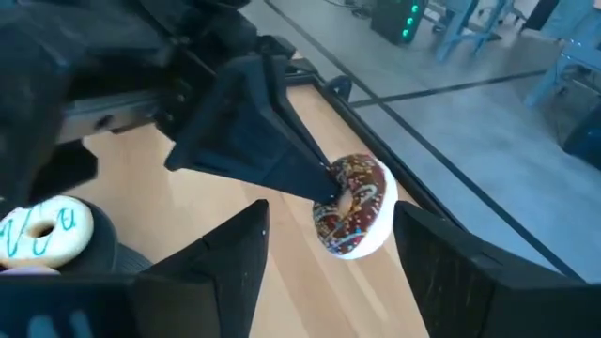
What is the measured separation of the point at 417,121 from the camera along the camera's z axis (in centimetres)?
232.5

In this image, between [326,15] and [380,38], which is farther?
[326,15]

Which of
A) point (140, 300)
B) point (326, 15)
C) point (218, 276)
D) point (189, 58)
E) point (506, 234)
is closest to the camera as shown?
point (140, 300)

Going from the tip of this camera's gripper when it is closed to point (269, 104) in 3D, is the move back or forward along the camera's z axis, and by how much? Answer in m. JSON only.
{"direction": "forward", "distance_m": 0.032}

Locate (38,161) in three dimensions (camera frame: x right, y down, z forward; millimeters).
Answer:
(-75, -2, 86)

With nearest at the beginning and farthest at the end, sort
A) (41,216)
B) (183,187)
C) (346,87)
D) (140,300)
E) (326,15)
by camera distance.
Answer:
(140,300) → (41,216) → (183,187) → (346,87) → (326,15)

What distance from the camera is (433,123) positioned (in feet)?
7.689

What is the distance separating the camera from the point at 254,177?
0.471 ft

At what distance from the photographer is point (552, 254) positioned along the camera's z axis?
157.7 cm

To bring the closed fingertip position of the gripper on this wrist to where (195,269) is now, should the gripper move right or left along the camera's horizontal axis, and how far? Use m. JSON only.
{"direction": "left", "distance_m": 0.031}

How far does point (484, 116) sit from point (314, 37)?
72.07 inches

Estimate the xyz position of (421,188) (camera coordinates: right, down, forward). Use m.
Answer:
(0.188, 0.032, 0.470)

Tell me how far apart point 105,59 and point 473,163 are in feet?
7.593

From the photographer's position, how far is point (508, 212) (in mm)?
1760

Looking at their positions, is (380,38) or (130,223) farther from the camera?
(380,38)

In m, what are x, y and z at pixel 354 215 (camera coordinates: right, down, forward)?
(0.024, 0.021, 0.132)

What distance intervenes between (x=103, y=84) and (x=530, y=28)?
568.7 cm

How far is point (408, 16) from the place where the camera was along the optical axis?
314.6 cm

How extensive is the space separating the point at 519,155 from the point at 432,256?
8.621 feet

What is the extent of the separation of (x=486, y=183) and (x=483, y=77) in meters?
1.701

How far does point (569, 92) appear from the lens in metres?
2.875

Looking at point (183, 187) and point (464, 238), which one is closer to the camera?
point (464, 238)

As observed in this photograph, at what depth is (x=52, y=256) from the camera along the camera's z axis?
0.978 feet

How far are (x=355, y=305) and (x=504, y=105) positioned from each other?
3.044 m

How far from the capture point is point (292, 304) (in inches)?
13.15

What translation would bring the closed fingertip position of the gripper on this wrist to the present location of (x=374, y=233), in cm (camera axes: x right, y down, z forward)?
(2.1, 0.9, 2.0)

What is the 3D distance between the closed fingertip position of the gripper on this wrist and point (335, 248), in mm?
36
